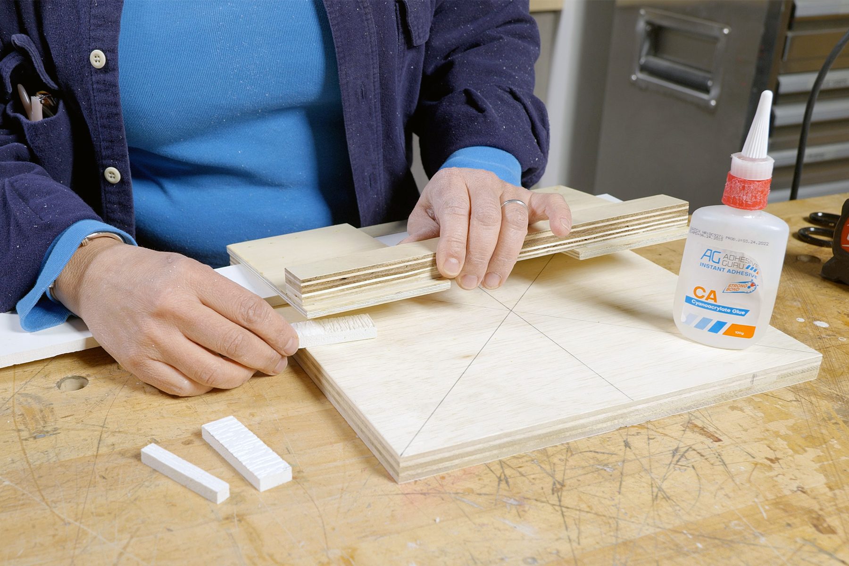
Q: width of the clear plastic glue bottle at [734, 253]?
A: 5.3 cm.
Q: width of the white painted wood stick at [246, 453]?
A: 1.8 cm.
Q: How far into the scene is the white painted wood stick at [246, 453], counting from the camera?
A: 50.7 cm.
Q: Let me know the length of the clear plastic glue bottle at [734, 253].
A: 14.3 cm.
